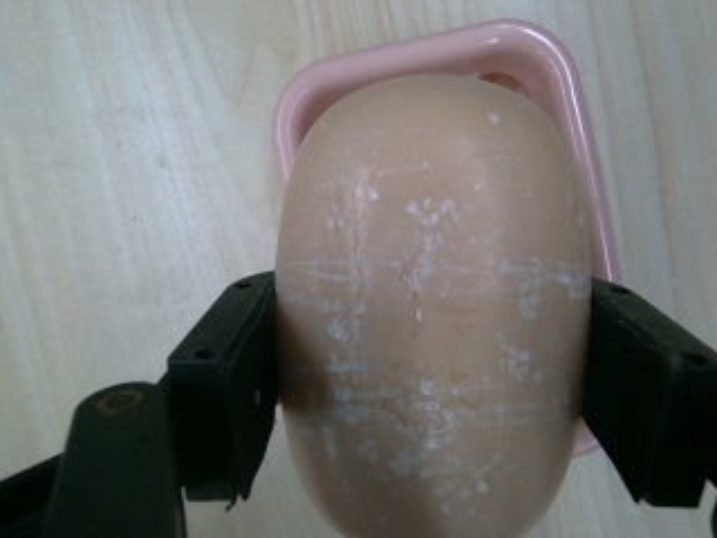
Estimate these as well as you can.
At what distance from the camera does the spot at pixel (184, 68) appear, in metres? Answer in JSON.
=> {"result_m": 0.164}
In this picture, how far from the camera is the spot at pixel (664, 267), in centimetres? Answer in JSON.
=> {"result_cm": 15.9}
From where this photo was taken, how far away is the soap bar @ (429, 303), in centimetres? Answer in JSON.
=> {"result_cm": 7.1}
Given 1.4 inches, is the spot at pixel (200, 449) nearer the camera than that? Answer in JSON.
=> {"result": false}
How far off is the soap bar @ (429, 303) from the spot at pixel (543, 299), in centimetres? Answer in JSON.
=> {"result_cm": 1.8}
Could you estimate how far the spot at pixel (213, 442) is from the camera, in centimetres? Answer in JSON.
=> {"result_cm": 7.0}
